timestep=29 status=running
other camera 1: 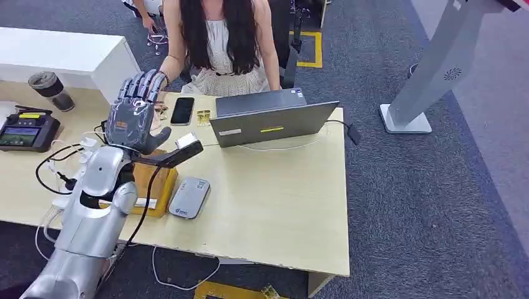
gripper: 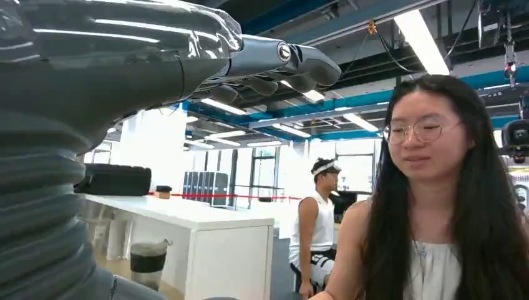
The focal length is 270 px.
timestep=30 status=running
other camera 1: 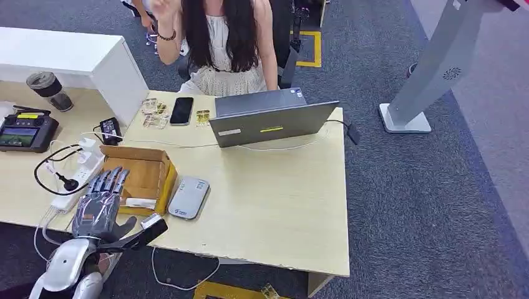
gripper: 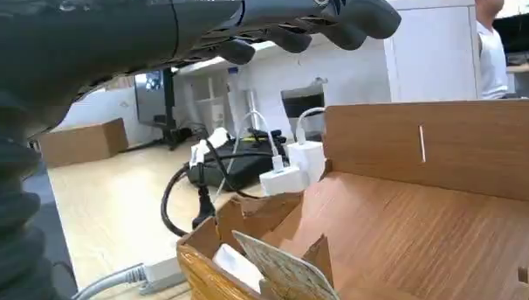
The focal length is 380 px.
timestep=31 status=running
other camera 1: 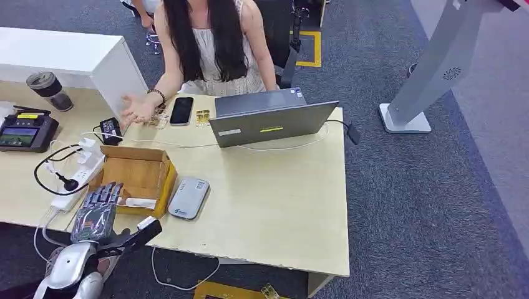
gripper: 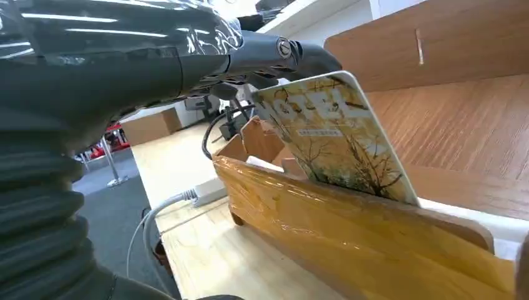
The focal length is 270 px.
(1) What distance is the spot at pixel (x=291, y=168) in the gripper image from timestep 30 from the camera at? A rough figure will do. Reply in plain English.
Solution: Approximately 0.4m.
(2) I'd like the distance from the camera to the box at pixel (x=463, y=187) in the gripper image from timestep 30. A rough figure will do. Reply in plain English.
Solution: 0.2m or so.
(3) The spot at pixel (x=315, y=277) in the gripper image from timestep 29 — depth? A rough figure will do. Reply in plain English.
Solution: That's 1.8m.
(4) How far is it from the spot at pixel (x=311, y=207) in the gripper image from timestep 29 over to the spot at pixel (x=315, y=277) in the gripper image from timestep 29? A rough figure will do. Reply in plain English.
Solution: Roughly 0.5m in a straight line.
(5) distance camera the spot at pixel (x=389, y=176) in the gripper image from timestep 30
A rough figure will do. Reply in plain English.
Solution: Roughly 0.3m from the viewpoint.
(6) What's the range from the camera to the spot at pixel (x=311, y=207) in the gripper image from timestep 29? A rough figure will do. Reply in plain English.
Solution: Looks like 1.9m.
